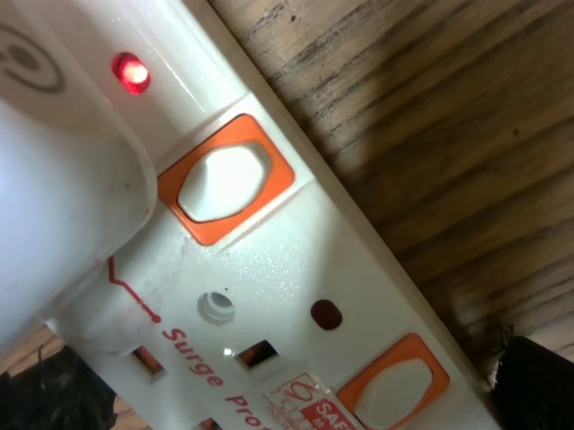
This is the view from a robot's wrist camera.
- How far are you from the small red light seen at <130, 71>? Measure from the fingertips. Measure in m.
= 0.073
